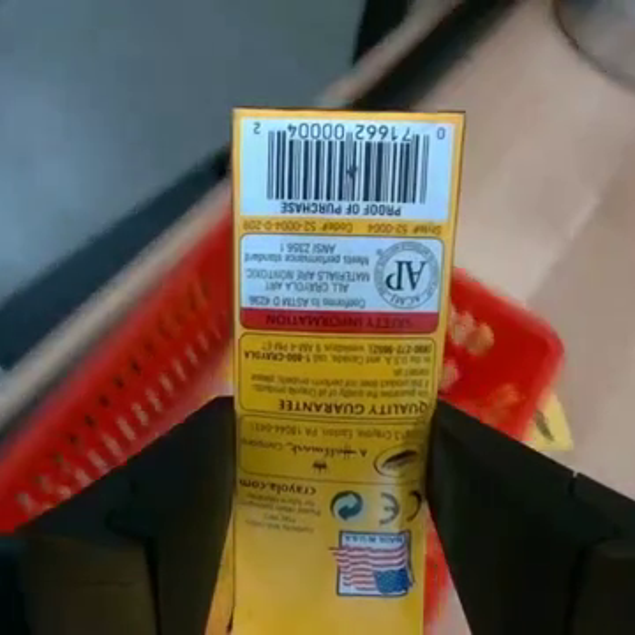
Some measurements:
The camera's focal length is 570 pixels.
Is the packet located at 346,302 less than 0.57 inches away from the gripper tips or not?
(A) No
(B) Yes

A

